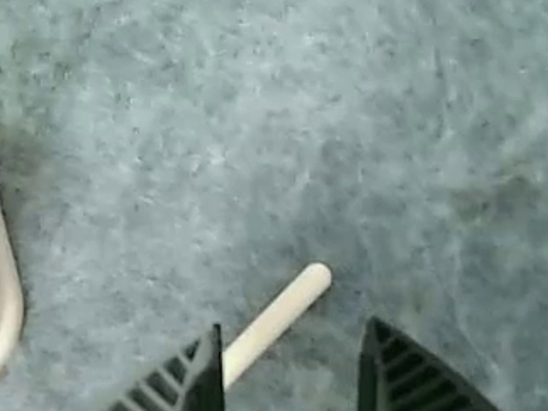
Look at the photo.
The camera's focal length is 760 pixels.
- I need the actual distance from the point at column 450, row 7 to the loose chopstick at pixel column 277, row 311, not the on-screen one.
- ~71 mm
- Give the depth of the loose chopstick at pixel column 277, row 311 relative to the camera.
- Looks like 148 mm.
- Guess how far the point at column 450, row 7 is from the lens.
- Around 156 mm.
